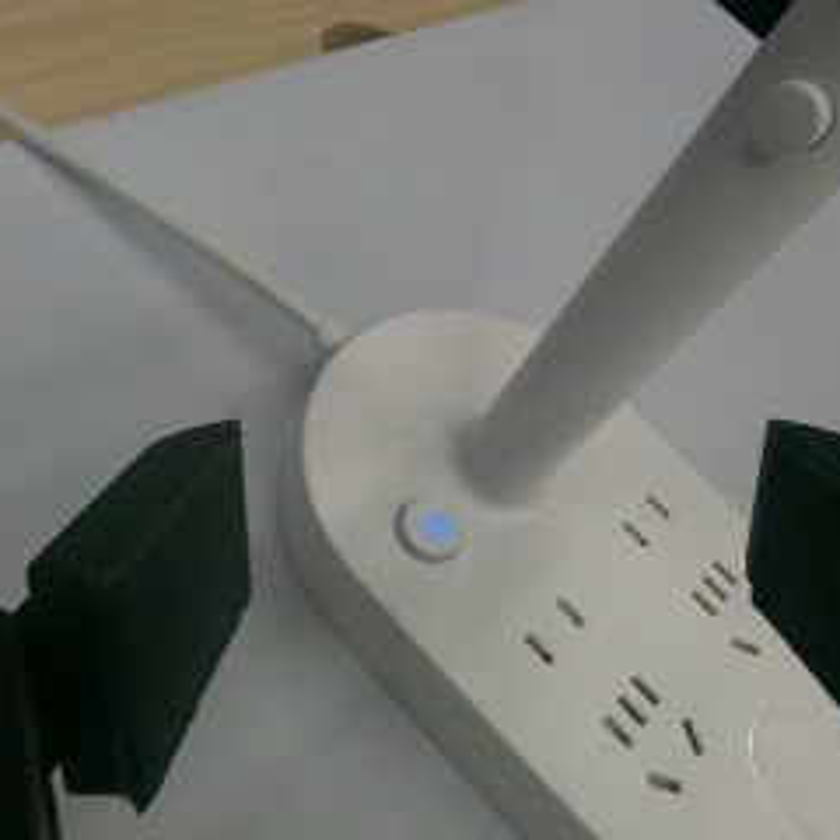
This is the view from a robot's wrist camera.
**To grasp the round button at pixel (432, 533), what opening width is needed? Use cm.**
1.4 centimetres

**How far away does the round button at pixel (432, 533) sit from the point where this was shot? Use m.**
0.172 metres

